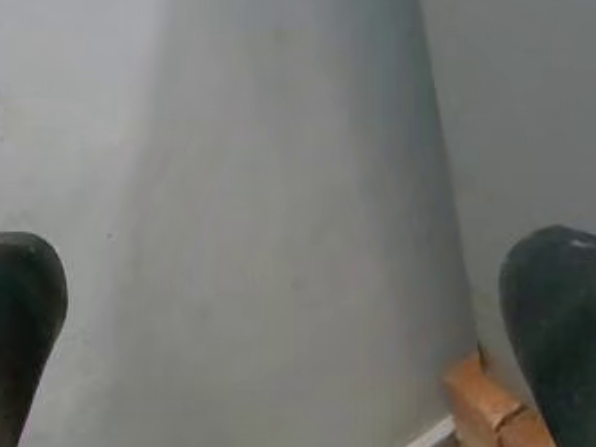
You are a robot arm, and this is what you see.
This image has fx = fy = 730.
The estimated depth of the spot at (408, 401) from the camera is 36 inches.
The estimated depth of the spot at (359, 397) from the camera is 34 inches.
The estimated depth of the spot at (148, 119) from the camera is 23 inches.
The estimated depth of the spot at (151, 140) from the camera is 24 inches.
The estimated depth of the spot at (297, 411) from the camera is 33 inches.
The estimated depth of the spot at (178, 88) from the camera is 23 inches.
